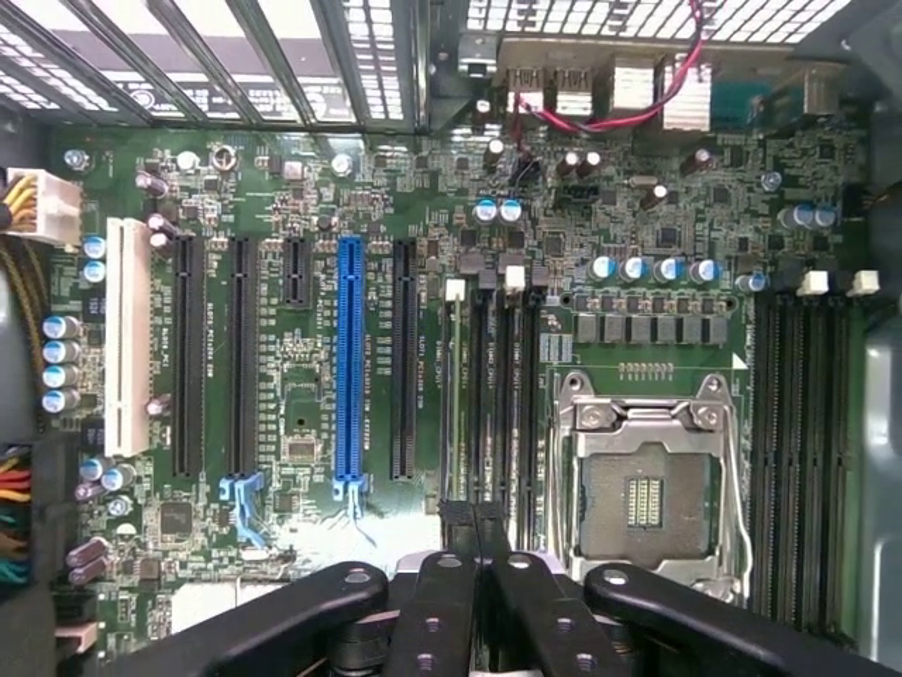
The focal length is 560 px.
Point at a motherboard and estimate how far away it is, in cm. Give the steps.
Location: (348, 334)
Edges: (63, 393), (758, 388)
Size in pixels = sqrt((758 - 63)**2 + (393 - 388)**2) = 695 px
Physical size ~ 27.1 cm
Distance = focal length * physical size / size in pixels = 560 * 27.1 / 695 = 21.8 cm
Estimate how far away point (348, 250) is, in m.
0.209
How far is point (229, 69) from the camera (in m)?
0.168
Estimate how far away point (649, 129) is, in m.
0.202
